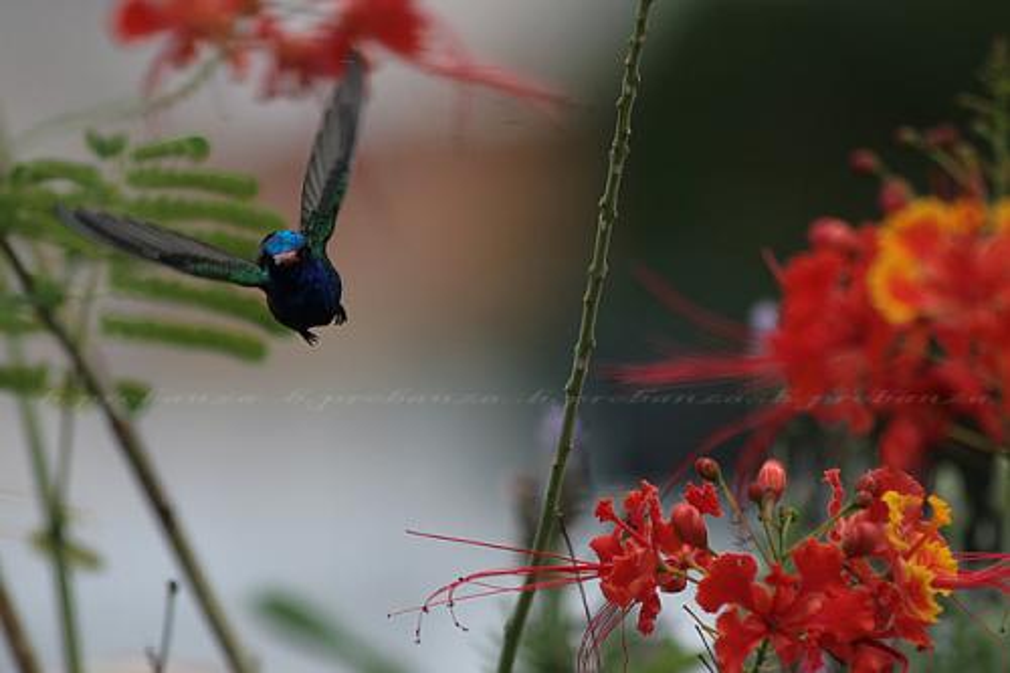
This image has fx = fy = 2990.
the hummingbird observed depth (metres): 0.72
the hummingbird located at (279, 249) to the long red stamen located at (491, 546) dist (metres): 0.21
measured distance the surface at (168, 249) to the surface at (172, 174) (metres): 0.40
